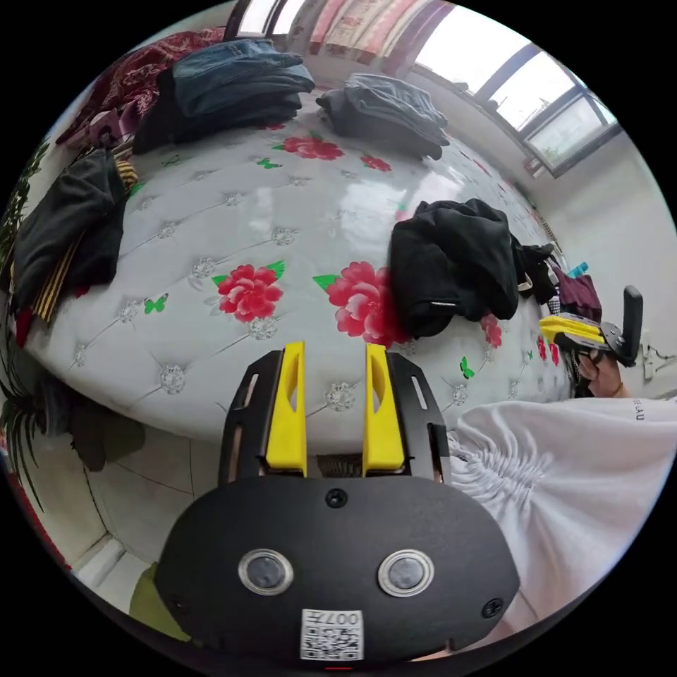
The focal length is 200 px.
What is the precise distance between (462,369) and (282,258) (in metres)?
0.304

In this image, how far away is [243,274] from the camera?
0.696ft

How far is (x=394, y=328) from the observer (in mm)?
252

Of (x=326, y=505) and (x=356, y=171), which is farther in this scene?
(x=356, y=171)

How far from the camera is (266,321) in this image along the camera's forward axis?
208mm

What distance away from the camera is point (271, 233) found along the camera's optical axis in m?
0.236

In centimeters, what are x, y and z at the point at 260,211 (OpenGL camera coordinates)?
(-12.1, 19.2, -23.9)

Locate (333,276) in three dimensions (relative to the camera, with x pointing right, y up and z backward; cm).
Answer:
(-1.2, 8.4, -24.5)

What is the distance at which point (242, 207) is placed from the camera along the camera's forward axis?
0.232 meters

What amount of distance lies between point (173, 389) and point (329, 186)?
0.385 m

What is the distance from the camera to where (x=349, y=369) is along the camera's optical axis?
22.1 cm

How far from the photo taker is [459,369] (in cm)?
27.0

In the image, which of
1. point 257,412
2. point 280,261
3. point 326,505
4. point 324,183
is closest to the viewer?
point 326,505

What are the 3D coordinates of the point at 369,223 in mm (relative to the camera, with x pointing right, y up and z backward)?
(43, 195, -290)

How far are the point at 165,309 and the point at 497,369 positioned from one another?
1.707ft

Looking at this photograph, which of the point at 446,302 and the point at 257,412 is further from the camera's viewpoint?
the point at 446,302

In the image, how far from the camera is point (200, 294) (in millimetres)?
192

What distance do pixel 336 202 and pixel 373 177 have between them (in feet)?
0.498

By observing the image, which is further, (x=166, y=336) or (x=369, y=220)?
(x=369, y=220)

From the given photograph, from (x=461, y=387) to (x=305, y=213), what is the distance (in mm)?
353

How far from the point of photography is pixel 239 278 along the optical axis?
210 mm

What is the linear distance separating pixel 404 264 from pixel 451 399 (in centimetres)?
19.9

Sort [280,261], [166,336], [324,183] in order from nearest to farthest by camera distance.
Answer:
[166,336]
[280,261]
[324,183]
